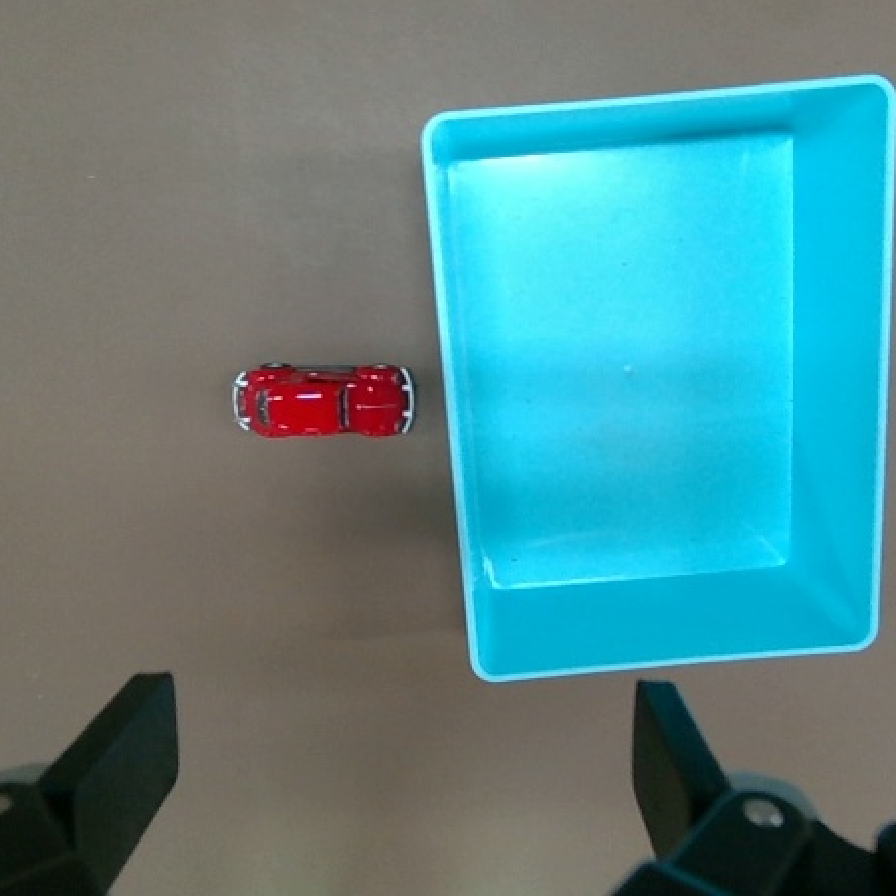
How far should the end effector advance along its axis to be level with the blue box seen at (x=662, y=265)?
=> Around 14 inches forward.
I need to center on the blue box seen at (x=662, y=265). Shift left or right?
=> Right.
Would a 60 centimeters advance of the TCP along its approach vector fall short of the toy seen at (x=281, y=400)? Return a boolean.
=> False
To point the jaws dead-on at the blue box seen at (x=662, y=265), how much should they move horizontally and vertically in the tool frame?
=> It's 6 inches right and 5 inches up.
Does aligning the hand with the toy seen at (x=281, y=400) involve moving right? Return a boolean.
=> False
